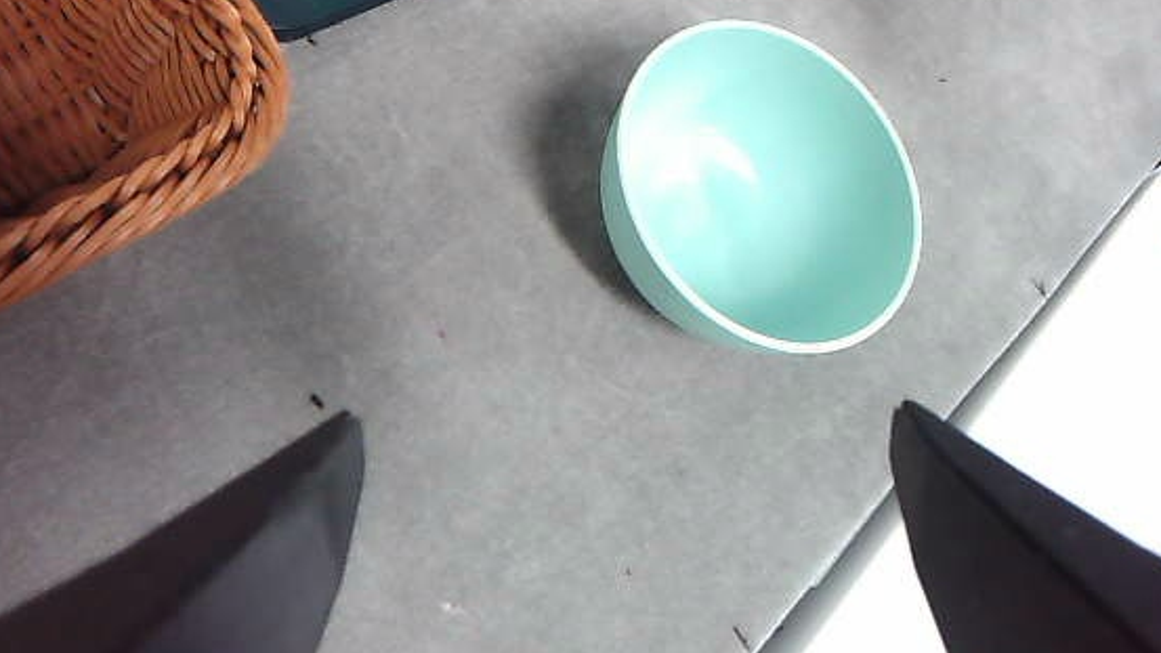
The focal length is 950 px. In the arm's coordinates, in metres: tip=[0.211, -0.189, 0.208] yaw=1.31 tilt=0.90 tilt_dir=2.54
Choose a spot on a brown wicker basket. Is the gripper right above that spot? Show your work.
Brown wicker basket: pixel (133, 72)
Spot straight below the gripper: (389, 578)
Error right in the picture ≈ -0.091 m
Error up in the picture ≈ 0.127 m
Picture right, in the arm's axes = (cos(yaw), sin(yaw)) = (cos(1.31), sin(1.31)) = (0.258, 0.966)
Picture up, in the arm's axes = (-sin(yaw), cos(yaw)) = (-0.966, 0.258)
Move = error right × picture right + error up × picture up = -0.091 × (0.258, 0.966) + 0.127 × (-0.966, 0.258) = (-0.146, -0.055) m
Target = tip + move = (0.211, -0.189) + (-0.146, -0.055) = (0.065, -0.244) m
Distance to move = √((-0.146)² + (-0.055)²) = 0.156 m
Lined up (within 0.02 m)? 0.156 ≥ 0.02, so no
